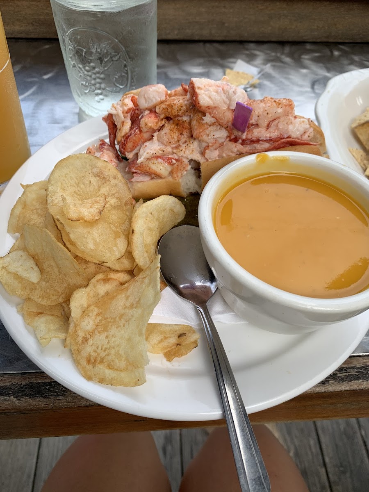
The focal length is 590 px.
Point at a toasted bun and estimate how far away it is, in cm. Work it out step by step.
Pixel: (305, 149)
Edge pixels: (201, 171), (324, 139)
Size in pixels = √((324 - 201)² + (171 - 139)²) = 127 px
Physical size ≈ 8.5 cm
Distance from the camera = focal length · physical size / size in pixels = 590 · 8.5 / 127 = 39.5 cm
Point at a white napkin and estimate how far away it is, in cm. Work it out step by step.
Pixel: (189, 311)
Edge pixels: (154, 309), (244, 320)
Size in pixels = √((244 - 154)² + (320 - 309)²) = 91 px
Physical size ≈ 5.2 cm
Distance from the camera = focal length · physical size / size in pixels = 590 · 5.2 / 91 = 33.7 cm
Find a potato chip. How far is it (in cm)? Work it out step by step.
Pixel: (117, 332)
Edge pixels: (93, 380), (157, 256)
Size in pixels = √((157 - 93)² + (380 - 256)²) = 140 px
Physical size ≈ 7.5 cm
Distance from the camera = focal length · physical size / size in pixels = 590 · 7.5 / 140 = 31.6 cm
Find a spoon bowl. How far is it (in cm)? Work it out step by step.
Pixel: (194, 265)
Edge pixels: (172, 229), (201, 304)
Size in pixels = √((201 - 172)² + (304 - 229)²) = 80 px
Physical size ≈ 4.8 cm
Distance from the camera = focal length · physical size / size in pixels = 590 · 4.8 / 80 = 35.4 cm
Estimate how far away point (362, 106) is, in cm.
47.1
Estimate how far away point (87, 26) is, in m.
0.45
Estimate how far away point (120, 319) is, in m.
0.33
